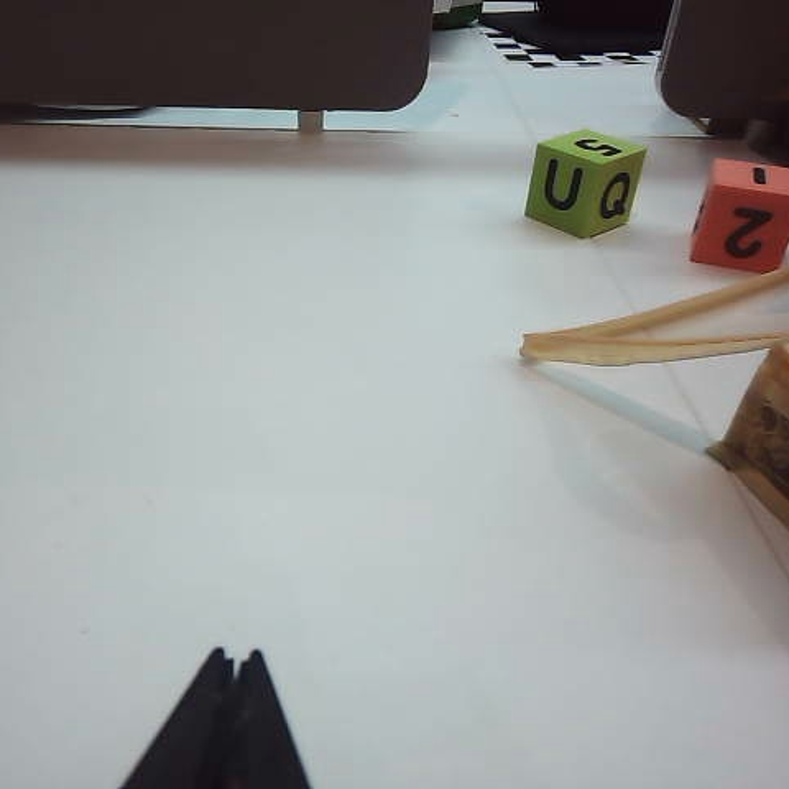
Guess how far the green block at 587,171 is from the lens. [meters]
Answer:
0.481 m
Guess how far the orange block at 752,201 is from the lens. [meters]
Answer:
0.448 m
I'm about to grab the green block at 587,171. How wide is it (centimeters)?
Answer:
6.9 cm
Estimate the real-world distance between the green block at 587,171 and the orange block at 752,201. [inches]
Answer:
3.8 in
